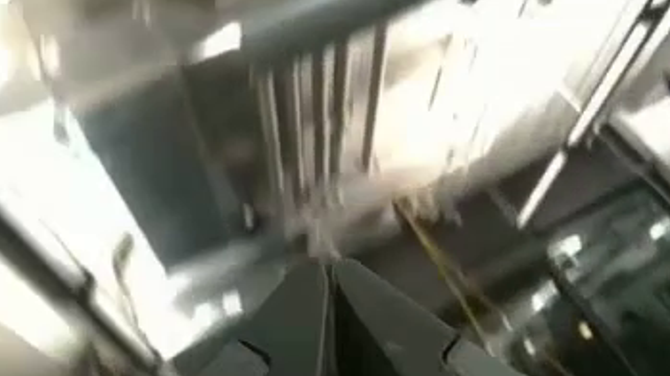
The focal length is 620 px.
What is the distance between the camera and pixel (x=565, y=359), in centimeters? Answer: 486.2 centimeters
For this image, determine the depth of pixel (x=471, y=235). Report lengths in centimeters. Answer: 533.8 centimeters
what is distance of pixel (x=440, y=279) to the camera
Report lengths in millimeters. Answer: 5266 millimeters
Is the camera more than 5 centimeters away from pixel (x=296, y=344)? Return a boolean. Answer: true
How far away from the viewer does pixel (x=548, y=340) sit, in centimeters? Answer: 493.3 centimeters
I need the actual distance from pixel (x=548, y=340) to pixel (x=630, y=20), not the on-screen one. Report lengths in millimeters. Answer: 2393 millimeters
